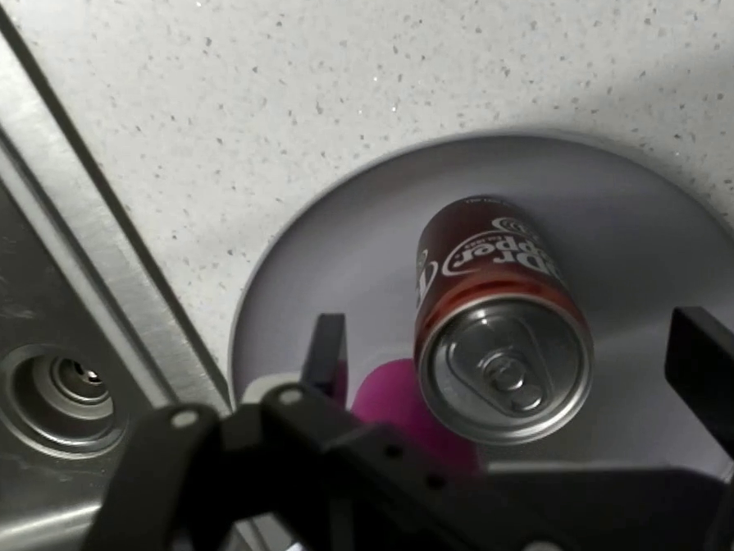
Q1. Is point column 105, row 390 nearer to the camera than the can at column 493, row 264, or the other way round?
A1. can at column 493, row 264

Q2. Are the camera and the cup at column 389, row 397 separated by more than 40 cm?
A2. no

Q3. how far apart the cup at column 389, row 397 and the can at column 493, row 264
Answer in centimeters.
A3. 10.9

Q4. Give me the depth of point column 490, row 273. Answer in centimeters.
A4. 18.7

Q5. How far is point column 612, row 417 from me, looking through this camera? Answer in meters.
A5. 0.312

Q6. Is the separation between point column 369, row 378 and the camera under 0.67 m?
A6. yes

